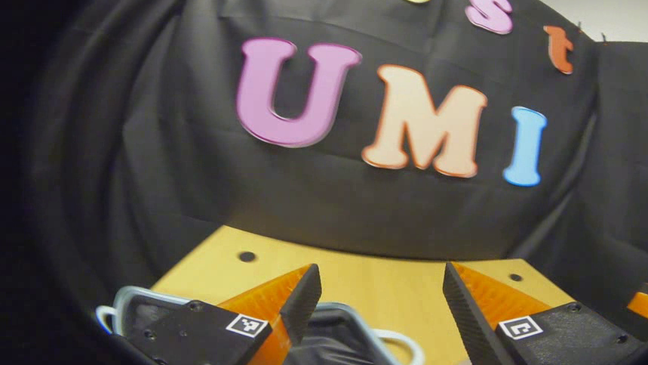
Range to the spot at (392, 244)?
~64.3 centimetres

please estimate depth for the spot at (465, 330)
~7.5 centimetres

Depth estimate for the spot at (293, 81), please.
~55.5 centimetres

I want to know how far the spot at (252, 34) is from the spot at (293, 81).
~22.1 centimetres

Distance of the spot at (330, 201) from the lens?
~63.2 centimetres

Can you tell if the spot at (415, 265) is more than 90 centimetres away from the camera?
No

